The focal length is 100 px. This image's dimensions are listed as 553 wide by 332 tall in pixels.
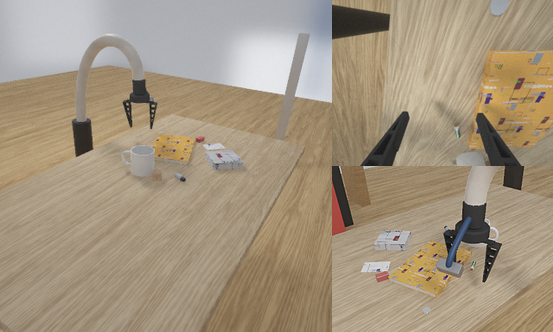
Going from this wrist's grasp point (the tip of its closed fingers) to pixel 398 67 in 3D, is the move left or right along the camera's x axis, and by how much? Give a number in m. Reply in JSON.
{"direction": "left", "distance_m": 0.066}

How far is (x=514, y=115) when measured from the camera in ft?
0.615

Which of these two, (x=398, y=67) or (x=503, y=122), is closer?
(x=398, y=67)

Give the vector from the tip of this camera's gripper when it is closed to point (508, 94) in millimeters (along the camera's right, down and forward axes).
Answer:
(106, -22, 38)

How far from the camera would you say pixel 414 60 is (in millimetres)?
141

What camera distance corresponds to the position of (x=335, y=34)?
27.8 centimetres

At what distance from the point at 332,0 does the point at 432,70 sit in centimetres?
98.6

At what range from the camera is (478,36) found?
0.127 m

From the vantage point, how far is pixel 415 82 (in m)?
0.161

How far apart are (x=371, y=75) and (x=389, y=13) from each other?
0.564 metres

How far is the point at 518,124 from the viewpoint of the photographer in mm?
203

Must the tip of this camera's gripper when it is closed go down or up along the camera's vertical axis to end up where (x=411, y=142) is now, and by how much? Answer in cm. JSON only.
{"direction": "down", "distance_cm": 11.5}

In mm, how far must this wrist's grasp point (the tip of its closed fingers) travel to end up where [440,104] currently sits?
66

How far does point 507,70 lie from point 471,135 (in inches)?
6.43

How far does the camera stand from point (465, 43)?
13.1cm

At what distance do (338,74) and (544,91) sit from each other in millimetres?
1348

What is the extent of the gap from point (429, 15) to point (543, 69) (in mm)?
169

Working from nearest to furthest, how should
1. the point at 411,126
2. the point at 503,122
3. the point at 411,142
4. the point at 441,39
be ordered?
the point at 441,39
the point at 503,122
the point at 411,126
the point at 411,142

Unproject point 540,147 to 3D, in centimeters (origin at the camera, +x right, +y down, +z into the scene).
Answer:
(28.5, 18.6, 28.5)

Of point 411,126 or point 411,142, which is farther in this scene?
point 411,142

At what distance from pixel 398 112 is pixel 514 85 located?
0.210m

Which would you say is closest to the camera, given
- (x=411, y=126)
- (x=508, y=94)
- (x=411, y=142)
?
(x=508, y=94)

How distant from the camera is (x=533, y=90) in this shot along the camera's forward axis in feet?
0.515

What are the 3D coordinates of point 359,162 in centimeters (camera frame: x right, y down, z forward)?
(-155.0, 148.5, 184.5)

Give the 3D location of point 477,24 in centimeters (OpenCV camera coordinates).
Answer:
(4.2, -7.1, 12.0)

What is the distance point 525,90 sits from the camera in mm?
157
